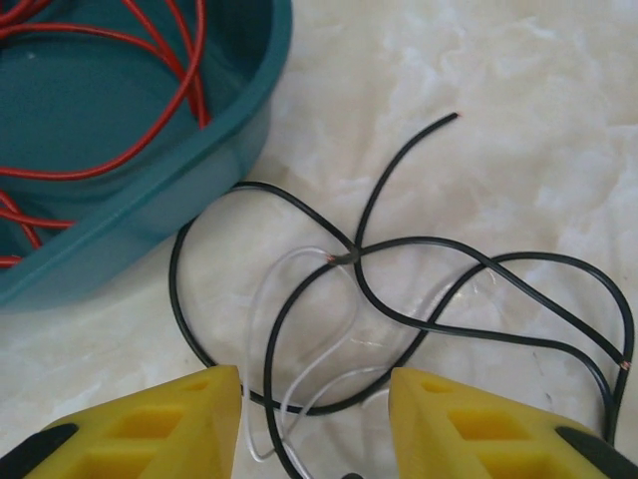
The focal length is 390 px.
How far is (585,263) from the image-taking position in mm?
158

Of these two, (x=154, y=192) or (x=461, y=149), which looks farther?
(x=461, y=149)

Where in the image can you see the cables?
(349, 257)

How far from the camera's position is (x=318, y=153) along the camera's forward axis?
0.17 m

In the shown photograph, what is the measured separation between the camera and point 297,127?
17.6cm

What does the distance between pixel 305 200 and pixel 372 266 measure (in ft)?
0.13

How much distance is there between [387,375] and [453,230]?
0.219ft

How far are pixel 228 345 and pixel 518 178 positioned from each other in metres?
0.14

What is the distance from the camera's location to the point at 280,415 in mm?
152

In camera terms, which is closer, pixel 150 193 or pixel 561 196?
pixel 150 193

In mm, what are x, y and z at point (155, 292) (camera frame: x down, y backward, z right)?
(21, -161, -65)

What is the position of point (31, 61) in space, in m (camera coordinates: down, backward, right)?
(-0.082, -0.175, -0.127)

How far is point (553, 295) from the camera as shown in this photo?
162 mm

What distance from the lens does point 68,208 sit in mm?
163

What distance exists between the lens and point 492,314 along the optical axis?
160mm

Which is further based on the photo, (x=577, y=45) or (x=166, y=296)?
(x=577, y=45)

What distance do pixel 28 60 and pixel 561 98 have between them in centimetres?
24.5

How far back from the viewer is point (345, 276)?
0.16 meters
